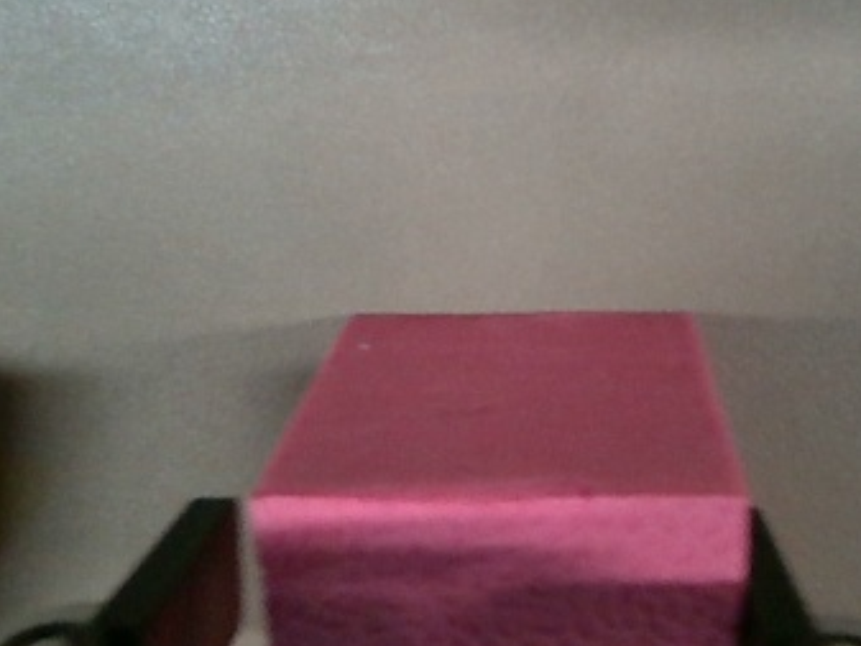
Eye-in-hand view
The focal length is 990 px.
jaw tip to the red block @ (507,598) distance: 4.3 cm.
